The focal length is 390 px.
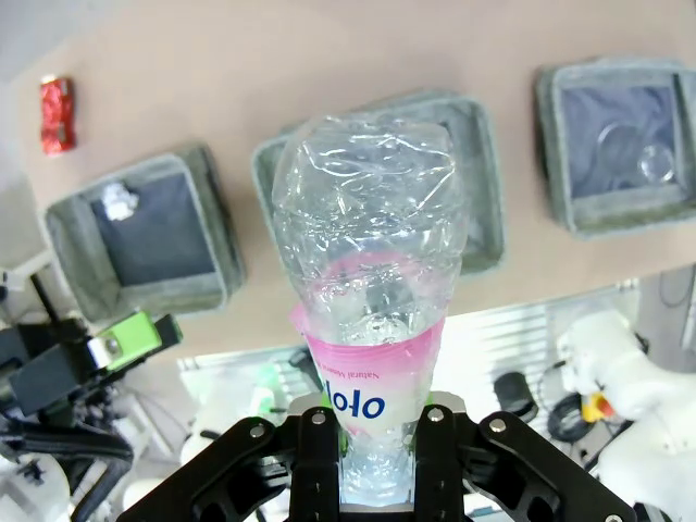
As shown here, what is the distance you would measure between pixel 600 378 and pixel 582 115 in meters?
0.461

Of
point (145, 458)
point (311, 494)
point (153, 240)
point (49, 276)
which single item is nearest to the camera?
point (311, 494)

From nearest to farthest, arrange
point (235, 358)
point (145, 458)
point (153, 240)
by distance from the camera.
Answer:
1. point (153, 240)
2. point (235, 358)
3. point (145, 458)

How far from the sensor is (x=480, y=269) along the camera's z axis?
49.1cm

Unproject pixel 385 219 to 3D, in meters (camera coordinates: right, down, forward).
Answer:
(0.008, -0.010, 0.082)

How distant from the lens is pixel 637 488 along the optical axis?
0.391m

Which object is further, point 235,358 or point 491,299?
point 235,358

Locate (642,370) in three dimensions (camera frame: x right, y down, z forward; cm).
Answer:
(50.7, 17.1, 53.4)

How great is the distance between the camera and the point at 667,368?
5.341ft

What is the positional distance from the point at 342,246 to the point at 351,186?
0.042ft

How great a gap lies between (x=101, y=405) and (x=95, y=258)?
6.135 feet

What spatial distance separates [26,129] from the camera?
1.708 ft

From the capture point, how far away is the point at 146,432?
6.683 ft

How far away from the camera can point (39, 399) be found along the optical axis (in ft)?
0.595

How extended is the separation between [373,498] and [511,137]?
50.4 centimetres

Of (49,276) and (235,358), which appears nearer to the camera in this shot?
(235,358)

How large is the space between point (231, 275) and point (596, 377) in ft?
2.176

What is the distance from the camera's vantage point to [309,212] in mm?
85

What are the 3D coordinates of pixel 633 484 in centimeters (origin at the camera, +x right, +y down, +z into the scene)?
(41.1, 30.5, 40.1)

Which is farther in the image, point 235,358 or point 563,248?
point 235,358

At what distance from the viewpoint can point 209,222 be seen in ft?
1.619

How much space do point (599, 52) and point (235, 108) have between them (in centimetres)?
52.0

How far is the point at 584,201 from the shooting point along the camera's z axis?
0.504 m
